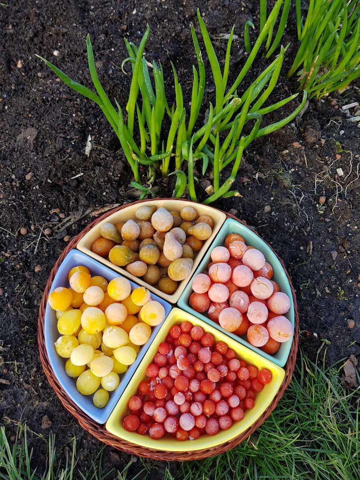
Looking at this photo, what's the depth of the point at <347, 127> in mm? ~631 mm.
Say how far the green onion plant at pixel <181, 123> is from the round wicker basket at pixel <101, 429>. I need it in mm. ~325 mm.
how far is it the pile of berries at pixel <193, 388> to the point at <276, 186>
I need it in mm. ~295 mm.
Checking: how far is the green onion plant at pixel <181, 123> from my camera right now in mm? ~474 mm.
What's the as-the-crow-flies distance from the point at <347, 127> to the point at <225, 329> in mm? ~361 mm.
What's the depth to the pile of berries at pixel <193, 388> in mm? ~450 mm.
